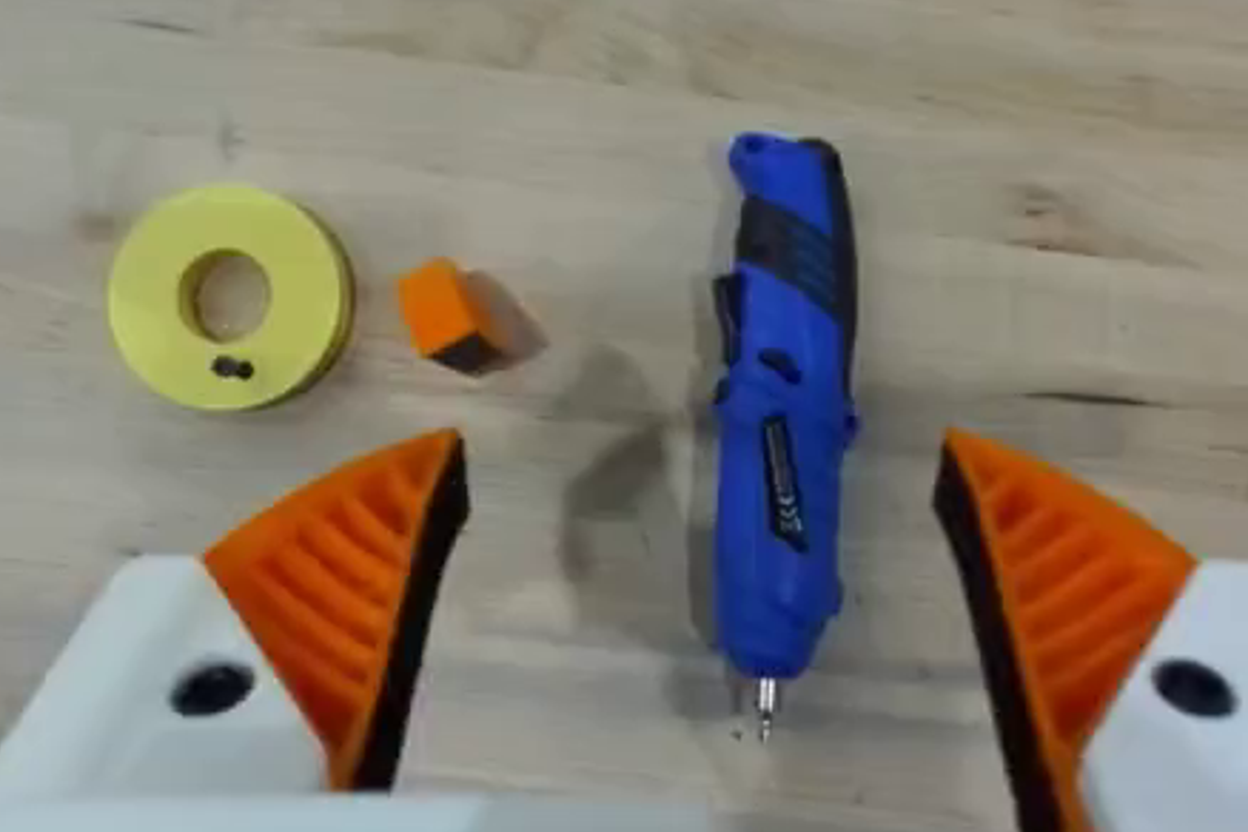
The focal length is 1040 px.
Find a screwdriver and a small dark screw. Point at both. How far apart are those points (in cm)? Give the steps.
Screwdriver: pixel (779, 391), depth ≈ 38.4 cm
Small dark screw: pixel (237, 368), depth ≈ 39.7 cm
Offset in the image plane ≈ 20.5 cm
Depth offset = 39.7 - 38.4 = 1.3 cm
Total distance = sqrt(offset in the image plane^2 + depth offset^2) = sqrt(20.5^2 + 1.3^2) = 20.5 cm
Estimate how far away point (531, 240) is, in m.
0.424
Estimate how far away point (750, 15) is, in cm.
43.2
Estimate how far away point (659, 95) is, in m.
0.429
